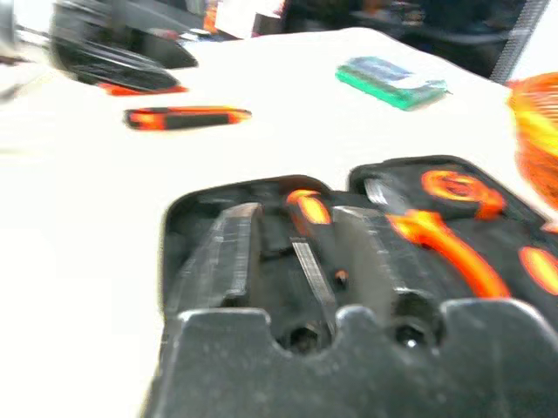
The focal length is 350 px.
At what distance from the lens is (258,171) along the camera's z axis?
333 mm

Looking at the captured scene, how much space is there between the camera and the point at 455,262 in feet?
0.739

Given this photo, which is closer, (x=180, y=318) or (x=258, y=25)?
(x=180, y=318)

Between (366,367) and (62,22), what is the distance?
35.5cm

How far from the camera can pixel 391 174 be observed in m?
0.294

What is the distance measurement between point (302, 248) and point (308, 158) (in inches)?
5.62

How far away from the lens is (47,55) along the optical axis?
30.1 cm

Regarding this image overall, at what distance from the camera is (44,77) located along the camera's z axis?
456mm

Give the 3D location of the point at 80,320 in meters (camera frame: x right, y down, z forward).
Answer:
(-0.117, 0.068, 0.205)

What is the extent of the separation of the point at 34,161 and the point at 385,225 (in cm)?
34.8

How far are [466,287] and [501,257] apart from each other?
1.43 inches

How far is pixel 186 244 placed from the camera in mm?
236

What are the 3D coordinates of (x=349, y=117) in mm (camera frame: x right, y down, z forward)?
(93, -112, 429)

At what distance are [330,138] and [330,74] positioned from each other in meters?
0.198

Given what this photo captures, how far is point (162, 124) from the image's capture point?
0.368 m

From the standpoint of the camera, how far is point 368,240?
3.12 inches

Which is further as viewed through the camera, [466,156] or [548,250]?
[466,156]

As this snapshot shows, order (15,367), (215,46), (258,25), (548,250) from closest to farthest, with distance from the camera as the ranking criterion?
(15,367), (548,250), (215,46), (258,25)

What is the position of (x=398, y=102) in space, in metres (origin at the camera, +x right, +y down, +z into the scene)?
(0.163, -0.139, 0.451)

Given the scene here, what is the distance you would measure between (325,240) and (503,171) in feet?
0.781

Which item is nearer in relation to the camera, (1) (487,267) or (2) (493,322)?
(2) (493,322)

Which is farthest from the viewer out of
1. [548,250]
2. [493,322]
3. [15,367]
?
[548,250]

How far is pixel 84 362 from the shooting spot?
7.34 inches
